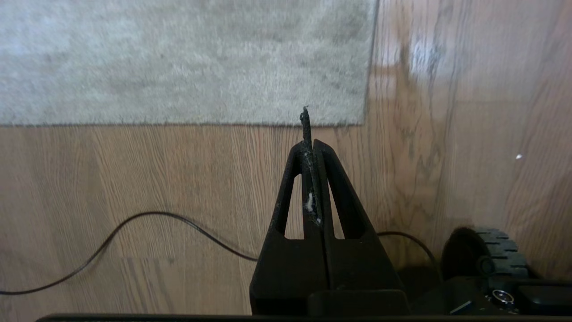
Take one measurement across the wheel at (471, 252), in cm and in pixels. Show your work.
Physical size ≈ 12.9 cm
Edge pixels: (442, 253), (518, 252)
Size in pixels = √((518 - 442)² + (253 - 252)²) = 76 px
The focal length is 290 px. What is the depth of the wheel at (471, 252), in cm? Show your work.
Depth = focal length × physical size / size in pixels = 290 × 12.9 / 76 = 49.2 cm
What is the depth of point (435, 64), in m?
0.469
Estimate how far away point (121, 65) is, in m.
0.472
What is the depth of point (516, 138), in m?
0.503
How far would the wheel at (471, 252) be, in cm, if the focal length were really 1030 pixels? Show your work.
Depth = focal length × physical size / size in pixels = 1030 × 12.9 / 76 = 174.8 cm
